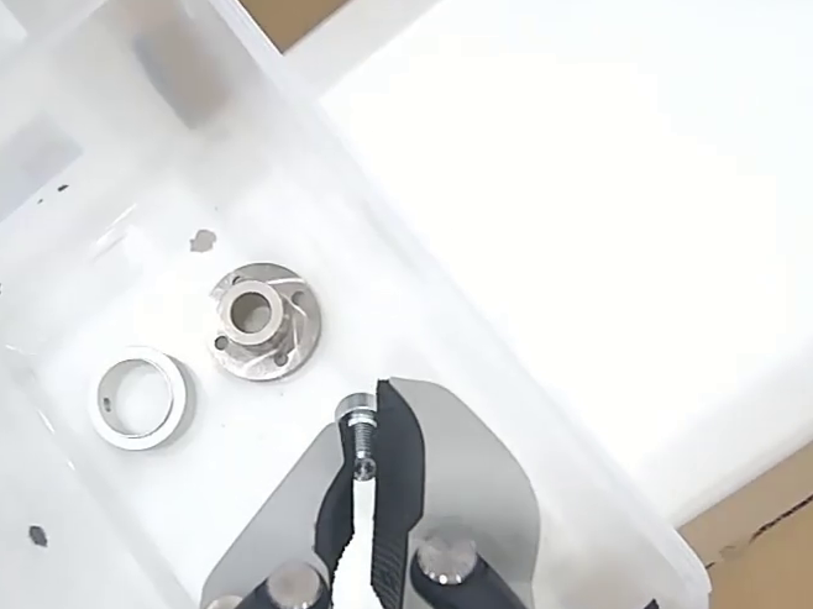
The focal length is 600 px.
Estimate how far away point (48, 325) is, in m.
0.310
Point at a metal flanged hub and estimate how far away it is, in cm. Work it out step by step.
Location: (266, 309)
Edge pixels: (263, 263), (268, 379)
Size in the image = √((268 - 263)² + (379 - 263)²) = 116 px
Real size ≈ 5.9 cm
Depth = focal length · real size / size in the image = 600 · 5.9 / 116 = 30.5 cm
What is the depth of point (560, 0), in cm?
30.3
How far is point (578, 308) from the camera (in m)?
0.289
